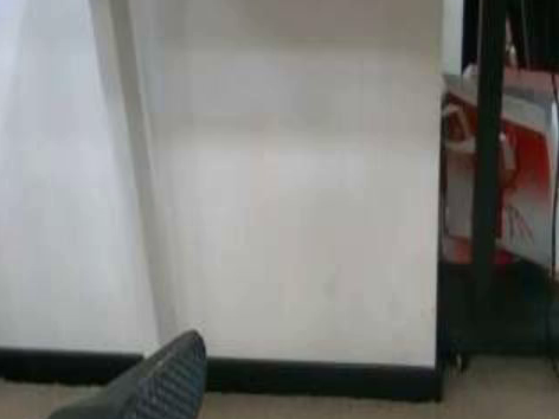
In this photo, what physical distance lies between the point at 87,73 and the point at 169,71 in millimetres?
129

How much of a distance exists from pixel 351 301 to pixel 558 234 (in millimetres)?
408

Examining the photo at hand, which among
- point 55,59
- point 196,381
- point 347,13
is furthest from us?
point 55,59

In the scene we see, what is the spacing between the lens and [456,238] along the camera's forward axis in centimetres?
111.6

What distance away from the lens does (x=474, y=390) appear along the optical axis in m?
0.92

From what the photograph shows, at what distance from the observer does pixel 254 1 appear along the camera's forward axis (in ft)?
2.75

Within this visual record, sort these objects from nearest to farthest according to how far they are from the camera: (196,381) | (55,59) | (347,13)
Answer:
(196,381), (347,13), (55,59)

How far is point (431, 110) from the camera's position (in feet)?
2.67

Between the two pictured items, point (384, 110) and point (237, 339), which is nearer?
point (384, 110)

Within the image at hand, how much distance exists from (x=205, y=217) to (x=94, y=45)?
0.786ft

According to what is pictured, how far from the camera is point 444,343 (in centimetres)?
94.1

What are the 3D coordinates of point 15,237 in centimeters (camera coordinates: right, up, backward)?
(-41.6, -3.8, -102.8)

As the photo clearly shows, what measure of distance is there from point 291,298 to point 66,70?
416 millimetres

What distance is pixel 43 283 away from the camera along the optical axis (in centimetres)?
103.8

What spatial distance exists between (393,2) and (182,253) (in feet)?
1.43

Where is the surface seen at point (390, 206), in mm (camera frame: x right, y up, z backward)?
(169, 3, -858)

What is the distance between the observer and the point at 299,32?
2.731 feet

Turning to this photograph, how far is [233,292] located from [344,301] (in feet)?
0.58

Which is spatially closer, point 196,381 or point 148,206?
point 196,381

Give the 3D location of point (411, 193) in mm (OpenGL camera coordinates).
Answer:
(199, 18, -846)

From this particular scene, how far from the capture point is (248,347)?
0.97 metres

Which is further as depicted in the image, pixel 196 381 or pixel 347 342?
pixel 347 342

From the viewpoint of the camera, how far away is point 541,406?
0.87m
